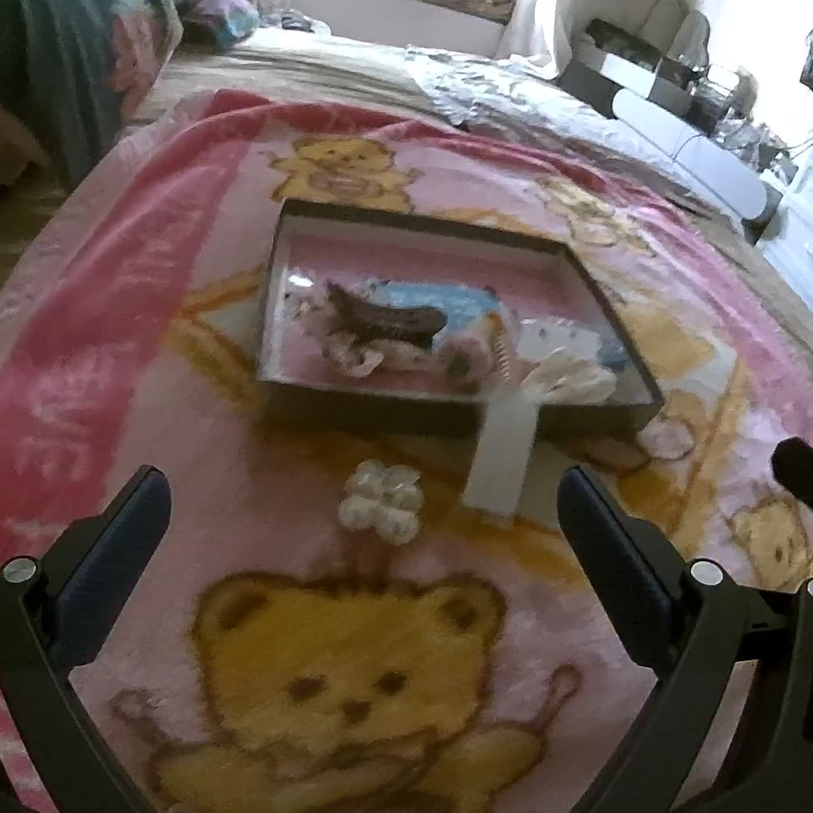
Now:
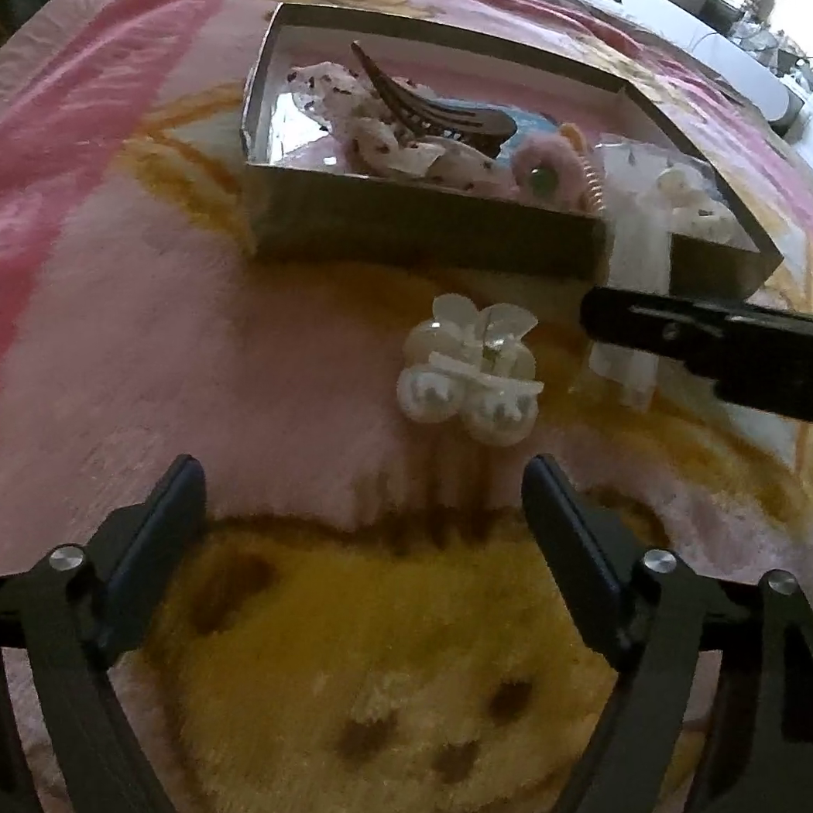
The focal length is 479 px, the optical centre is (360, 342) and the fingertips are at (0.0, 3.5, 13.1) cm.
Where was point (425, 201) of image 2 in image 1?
[363, 401]
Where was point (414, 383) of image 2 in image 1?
[346, 509]
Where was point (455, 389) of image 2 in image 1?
[369, 513]
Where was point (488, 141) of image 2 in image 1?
[422, 335]
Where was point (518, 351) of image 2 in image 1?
[406, 494]
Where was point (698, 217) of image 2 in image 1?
[580, 383]
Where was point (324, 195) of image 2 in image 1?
[301, 396]
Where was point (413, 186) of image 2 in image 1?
[356, 391]
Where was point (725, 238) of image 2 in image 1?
[602, 398]
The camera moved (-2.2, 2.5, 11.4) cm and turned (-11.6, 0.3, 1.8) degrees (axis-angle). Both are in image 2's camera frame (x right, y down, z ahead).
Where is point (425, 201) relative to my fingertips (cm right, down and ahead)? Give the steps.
Same point in image 1: (363, 401)
Lens distortion: small
Without the rotation = (363, 401) rotated by (11.6, -0.3, -1.8) degrees = (361, 304)
Shift in y = 304 - 201 = 103 px
Pixels from centre = 304 - 342 = -38 px
Depth = (focal length * move down - pixels from centre * move ahead) / shift = (479 * 2.5 - (-38) * 11.4) / 103 = (1197.5 - (-433.2)) / 103 = 1630.7 / 103 = 15.8 cm
Right of the camera: about 2.2 cm
Down from the camera: about -4.8 cm
From the fingertips = (right, down, depth) - fingertips = (2.2, -4.8, 15.8) - (0.0, 3.5, 13.1) = (2.2, -8.3, 2.7) cm
Would the fingertips close on that exact spot? no
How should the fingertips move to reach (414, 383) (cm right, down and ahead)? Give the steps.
Same point in image 1: (346, 509)
Lens distortion: small
Without the rotation = (346, 509) rotated by (11.6, -0.3, -1.8) degrees = (348, 406)
Shift in x = 348 - 414 = -66 px
Pixels from centre = 348 - 360 = -12 px
Depth = (focal length * move right - pixels from centre * move ahead) / shift = (479 * (-2.2) - (-12) * 11.4) / (-66) = (-1053.8 - (-136.8)) / (-66) = -917 / (-66) = 13.9 cm
Right of the camera = (x - centre x) * depth / focal length = (414 - 360) * 13.9 / 479 = 1.6 cm
Down from the camera = (y - centre y) * depth / focal length = (383 - 342) * 13.9 / 479 = 1.2 cm
From the fingertips = (right, down, depth) - fingertips = (1.6, 1.2, 13.9) - (0.0, 3.5, 13.1) = (1.6, -2.3, 0.8) cm
Would the fingertips close on that exact spot? no
